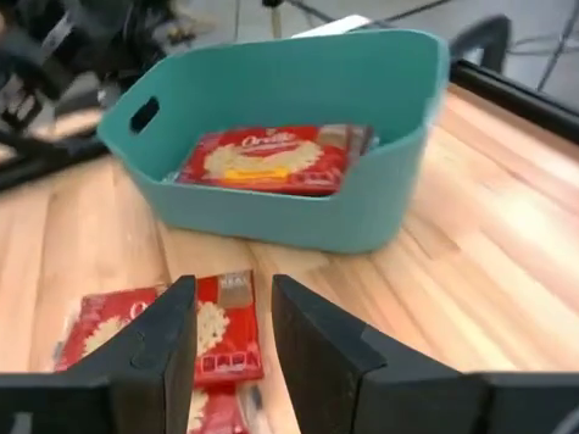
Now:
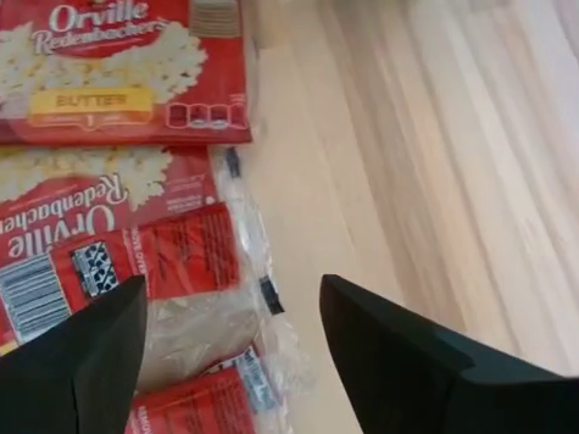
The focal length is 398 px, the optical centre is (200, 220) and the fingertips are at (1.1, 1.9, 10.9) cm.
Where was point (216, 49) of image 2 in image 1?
[236, 315]
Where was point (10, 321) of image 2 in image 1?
out of view
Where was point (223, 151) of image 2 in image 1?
[248, 388]
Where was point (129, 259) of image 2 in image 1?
out of view
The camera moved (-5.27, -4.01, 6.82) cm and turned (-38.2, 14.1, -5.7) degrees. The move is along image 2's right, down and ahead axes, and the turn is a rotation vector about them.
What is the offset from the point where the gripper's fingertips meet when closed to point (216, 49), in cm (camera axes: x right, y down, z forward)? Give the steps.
Same point in image 1: (236, 315)
Lens distortion: small
With the camera's turn undone = (236, 315) rotated by (38.2, -14.1, 5.7) degrees = (137, 33)
Disparity in x = 137 - 216 = -79 px
Pixels from centre = 137 - 200 = -63 px
Depth = (focal length * move right - pixels from centre * move ahead) / disparity = (398 * (-5.27) - (-63) * 6.82) / (-79) = (-2097.46 - (-429.66)) / (-79) = -1667.8 / (-79) = 21.1 cm
Right of the camera = (x - centre x) * depth / focal length = (216 - 200) * 21.1 / 398 = 0.8 cm
Down from the camera = (y - centre y) * depth / focal length = (49 - 220) * 21.1 / 398 = -9.1 cm
From the fingertips = (right, down, depth) - fingertips = (0.8, -9.1, 21.1) - (1.1, 1.9, 10.9) = (-0.3, -11.0, 10.2) cm
Between the fingers? no
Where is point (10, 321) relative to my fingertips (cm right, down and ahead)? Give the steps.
Same point in image 1: out of view, so can't triangulate
Depth by eye: about 17.8 cm
Right of the camera = (x - centre x) * depth / focal length = (10 - 200) * 17.8 / 398 = -8.5 cm
Down from the camera = (y - centre y) * depth / focal length = (321 - 220) * 17.8 / 398 = 4.5 cm
From the fingertips = (right, down, depth) - fingertips = (-8.5, 4.5, 17.8) - (1.1, 1.9, 10.9) = (-9.6, 2.6, 6.9) cm
Between the fingers? no
